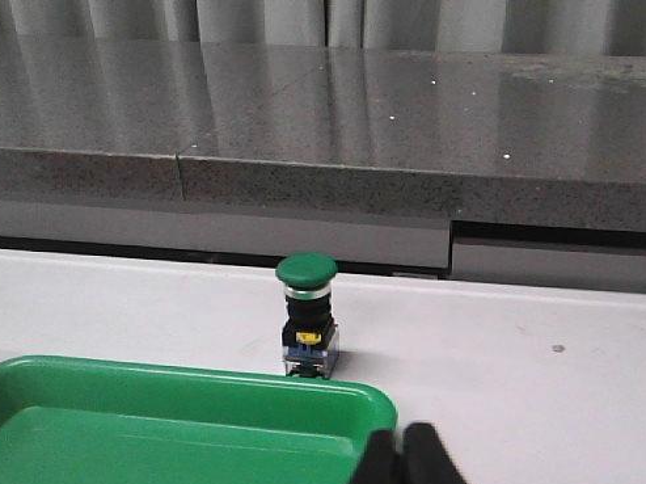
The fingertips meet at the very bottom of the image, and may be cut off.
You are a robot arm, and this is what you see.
(1) How far does the hand need to go straight ahead to be even with the green button?
(A) 28.2 centimetres (B) 15.5 centimetres
Solution: (A) 28.2 centimetres
(2) Should the TCP slide left or right to align with the green button?
(A) left (B) right
Solution: (A) left
